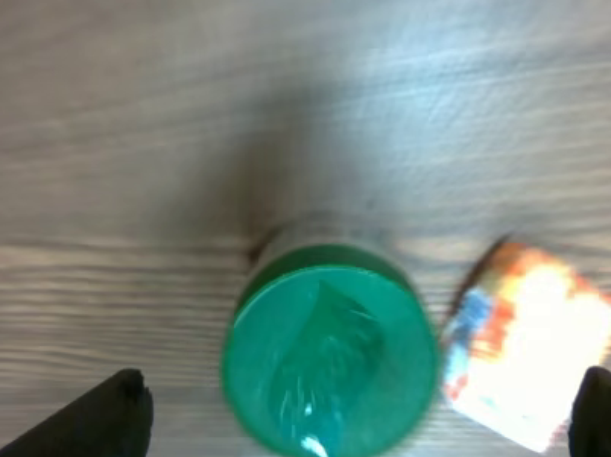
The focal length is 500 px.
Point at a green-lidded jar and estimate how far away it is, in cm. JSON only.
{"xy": [329, 369], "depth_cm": 14.0}
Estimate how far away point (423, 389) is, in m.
0.141
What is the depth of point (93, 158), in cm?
21.4
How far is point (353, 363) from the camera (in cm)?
13.9
